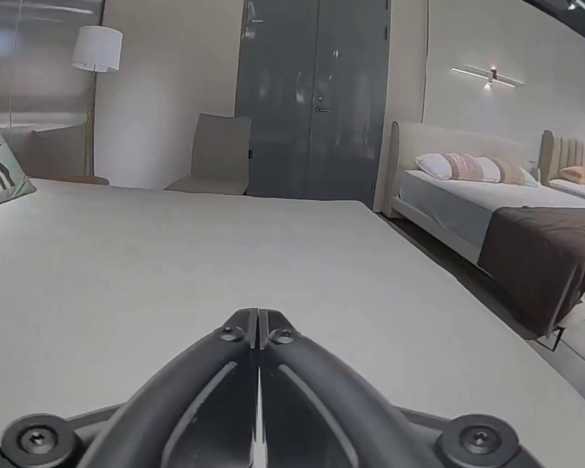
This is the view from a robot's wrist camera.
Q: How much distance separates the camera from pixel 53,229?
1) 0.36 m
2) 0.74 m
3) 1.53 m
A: 2
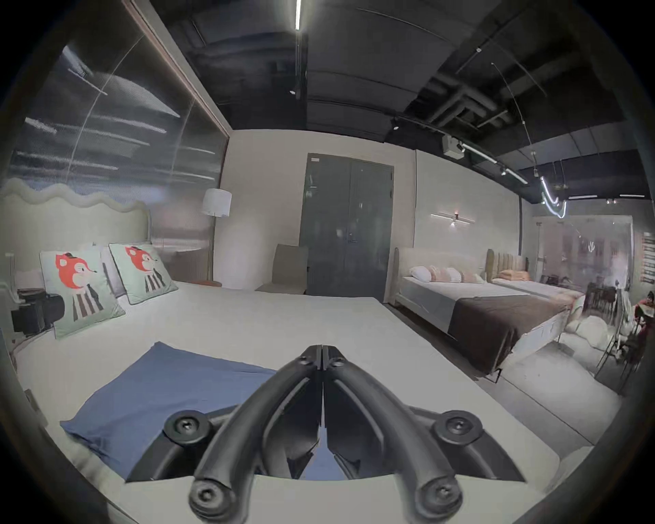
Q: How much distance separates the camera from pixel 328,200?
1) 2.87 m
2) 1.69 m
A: 1
